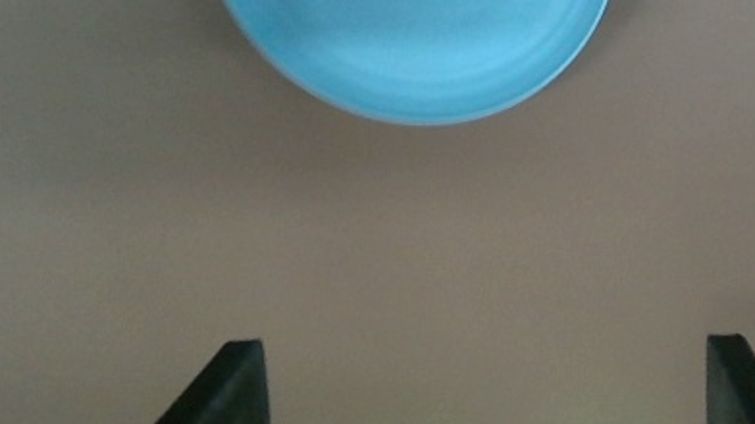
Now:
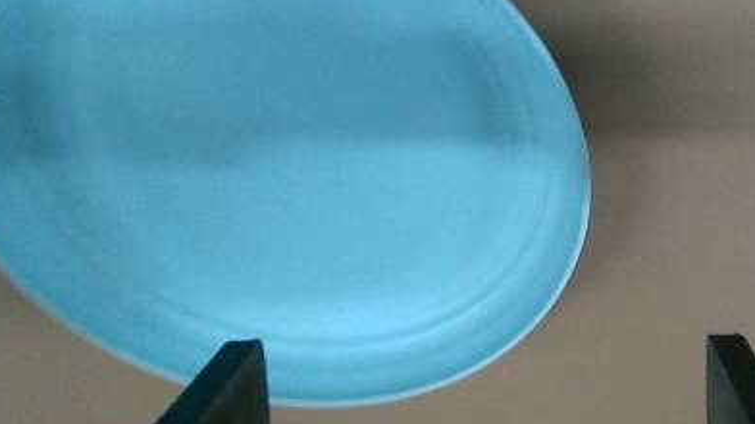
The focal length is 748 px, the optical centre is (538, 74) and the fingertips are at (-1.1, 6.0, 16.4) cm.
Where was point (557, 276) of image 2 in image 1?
[593, 14]
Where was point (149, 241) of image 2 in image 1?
[321, 8]
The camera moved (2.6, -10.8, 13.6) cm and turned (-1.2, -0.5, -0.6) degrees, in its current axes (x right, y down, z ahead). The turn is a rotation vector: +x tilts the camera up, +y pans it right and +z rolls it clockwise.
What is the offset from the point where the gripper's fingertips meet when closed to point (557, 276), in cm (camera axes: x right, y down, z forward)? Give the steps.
In image 1: (593, 14)
Lens distortion: small
With the camera's turn undone = (593, 14) rotated by (1.2, 0.5, 0.6) degrees = (600, -1)
Parallax in y = -1 - 276 = -277 px
Pixels from centre = -1 - 74 = -75 px
Depth = (focal length × move down - pixels from centre × move ahead) / parallax = (748 × (-10.8) - (-75) × 13.6) / (-277) = (-8078.4 - (-1020)) / (-277) = -7058.4 / (-277) = 25.5 cm
Right of the camera = (x - centre x) × depth / focal length = (557 - 538) × 25.5 / 748 = 0.6 cm
Down from the camera = (y - centre y) × depth / focal length = (276 - 74) × 25.5 / 748 = 6.9 cm
Offset = (right, down, depth) - fingertips = (0.6, 6.9, 25.5) - (-1.1, 6.0, 16.4) = (1.7, 0.9, 9.1) cm
Between the fingers? no
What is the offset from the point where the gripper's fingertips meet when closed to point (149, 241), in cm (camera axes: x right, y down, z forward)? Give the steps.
In image 1: (321, 8)
Lens distortion: small
With the camera's turn undone = (321, 8) rotated by (1.2, 0.5, 0.6) degrees = (328, -10)
Parallax in y = -10 - 241 = -251 px
Pixels from centre = -10 - 74 = -84 px
Depth = (focal length × move down - pixels from centre × move ahead) / parallax = (748 × (-10.8) - (-84) × 13.6) / (-251) = (-8078.4 - (-1142.4)) / (-251) = -6936 / (-251) = 27.6 cm
Right of the camera ≈ -14.5 cm
Down from the camera ≈ 6.2 cm
Offset = (right, down, depth) - fingertips = (-14.5, 6.2, 27.6) - (-1.1, 6.0, 16.4) = (-13.4, 0.2, 11.2) cm
Between the fingers? no
